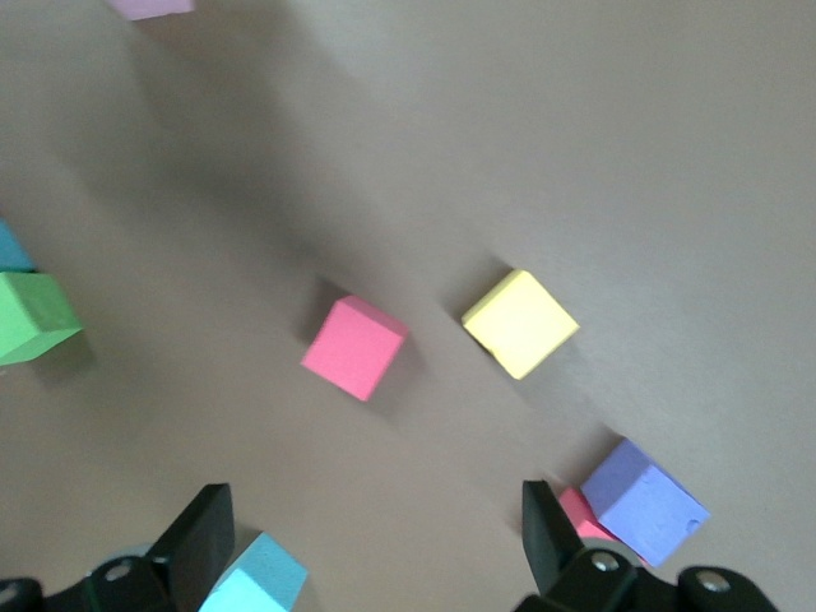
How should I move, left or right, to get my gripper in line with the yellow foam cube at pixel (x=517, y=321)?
To grasp the yellow foam cube at pixel (x=517, y=321), the jaws have to slide right.
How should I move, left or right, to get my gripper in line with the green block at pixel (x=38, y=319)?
To grasp the green block at pixel (x=38, y=319), the jaws have to slide left.
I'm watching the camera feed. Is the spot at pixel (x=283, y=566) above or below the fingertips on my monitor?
The spot at pixel (x=283, y=566) appears below the fingertips in the picture.
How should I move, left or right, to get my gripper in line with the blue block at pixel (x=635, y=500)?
To grasp the blue block at pixel (x=635, y=500), the jaws have to slide right.
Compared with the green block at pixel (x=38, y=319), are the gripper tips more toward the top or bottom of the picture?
The gripper tips are closer to the bottom edge than the green block at pixel (x=38, y=319).
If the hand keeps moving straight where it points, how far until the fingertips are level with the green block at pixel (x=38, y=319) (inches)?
In the pointing direction, the distance still to close between the jaws and the green block at pixel (x=38, y=319) is 10.3 in.
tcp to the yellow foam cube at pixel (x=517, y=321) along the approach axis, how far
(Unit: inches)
Only counting the approach direction, the yellow foam cube at pixel (x=517, y=321) is forward of the fingertip plane by 8.3 in.
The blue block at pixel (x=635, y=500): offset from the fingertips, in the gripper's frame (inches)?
The fingertips will meet the blue block at pixel (x=635, y=500) after a gripper-frame move of 7.3 in to the right, 4.4 in down and 7.9 in forward.
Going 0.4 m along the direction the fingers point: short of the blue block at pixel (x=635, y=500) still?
Nope
